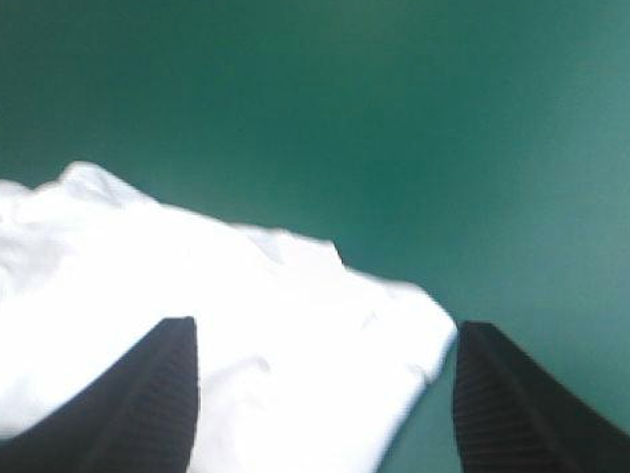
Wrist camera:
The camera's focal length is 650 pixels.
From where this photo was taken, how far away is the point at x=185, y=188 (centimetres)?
38.3

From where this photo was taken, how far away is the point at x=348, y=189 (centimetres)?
34.8

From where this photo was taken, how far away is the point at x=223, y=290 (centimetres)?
34.2

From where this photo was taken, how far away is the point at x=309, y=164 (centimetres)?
35.9

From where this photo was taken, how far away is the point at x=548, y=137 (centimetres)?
31.6

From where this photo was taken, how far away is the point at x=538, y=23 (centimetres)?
32.9

